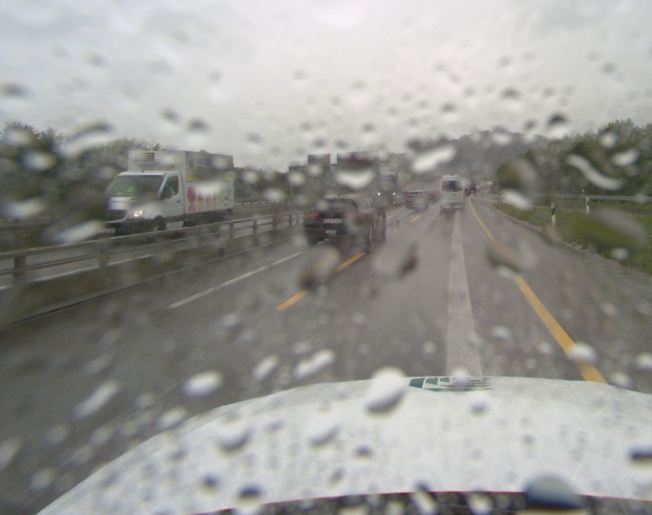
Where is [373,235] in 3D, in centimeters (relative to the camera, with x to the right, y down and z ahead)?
(133, -56, 1310)

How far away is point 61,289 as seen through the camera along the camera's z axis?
783 centimetres

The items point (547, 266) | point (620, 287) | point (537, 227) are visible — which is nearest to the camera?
point (620, 287)

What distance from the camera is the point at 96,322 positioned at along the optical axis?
8.78 m

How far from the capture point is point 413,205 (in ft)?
136

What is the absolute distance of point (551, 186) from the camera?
64565 mm

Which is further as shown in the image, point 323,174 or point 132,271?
point 323,174

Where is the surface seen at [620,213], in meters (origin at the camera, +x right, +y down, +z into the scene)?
(13.68, -1.82, 20.91)

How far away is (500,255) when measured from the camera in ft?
35.4

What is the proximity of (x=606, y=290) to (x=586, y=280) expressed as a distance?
0.82m

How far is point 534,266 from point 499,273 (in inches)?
50.6

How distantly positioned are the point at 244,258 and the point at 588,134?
2142 inches

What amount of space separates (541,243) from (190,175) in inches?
495

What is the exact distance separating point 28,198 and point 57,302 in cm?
4859

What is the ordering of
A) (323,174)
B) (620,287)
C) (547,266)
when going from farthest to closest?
1. (323,174)
2. (547,266)
3. (620,287)

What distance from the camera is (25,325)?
7304 mm

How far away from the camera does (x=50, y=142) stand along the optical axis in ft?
178

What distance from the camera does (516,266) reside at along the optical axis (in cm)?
921

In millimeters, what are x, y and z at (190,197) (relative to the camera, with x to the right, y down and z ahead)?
(-4438, -2175, 19109)

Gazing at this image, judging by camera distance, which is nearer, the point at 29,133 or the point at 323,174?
the point at 323,174

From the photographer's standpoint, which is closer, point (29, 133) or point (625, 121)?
point (29, 133)

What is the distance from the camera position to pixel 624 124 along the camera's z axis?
5711 centimetres

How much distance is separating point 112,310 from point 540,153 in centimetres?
7492
